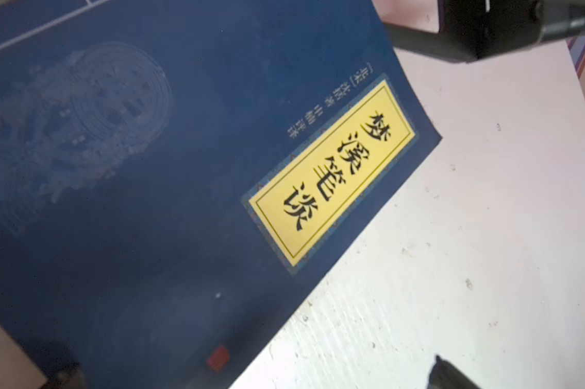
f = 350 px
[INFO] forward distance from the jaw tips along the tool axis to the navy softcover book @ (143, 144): 44 mm
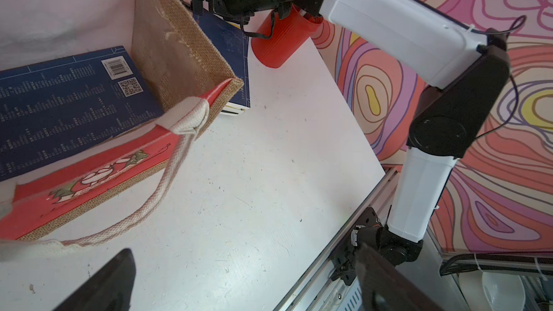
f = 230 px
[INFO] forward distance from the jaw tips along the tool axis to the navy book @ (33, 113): 176 mm
